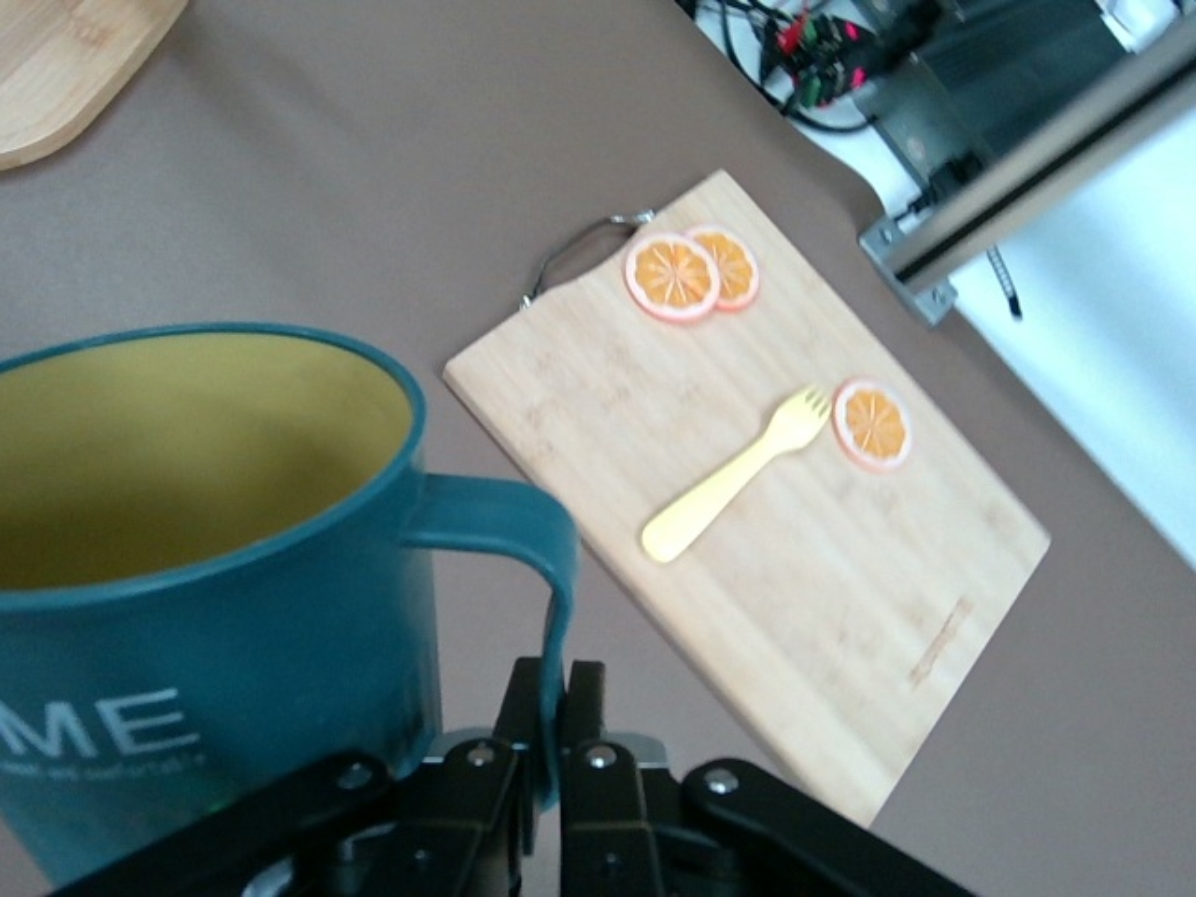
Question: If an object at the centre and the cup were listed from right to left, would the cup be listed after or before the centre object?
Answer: After.

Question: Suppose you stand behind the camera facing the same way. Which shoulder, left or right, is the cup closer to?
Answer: Left.

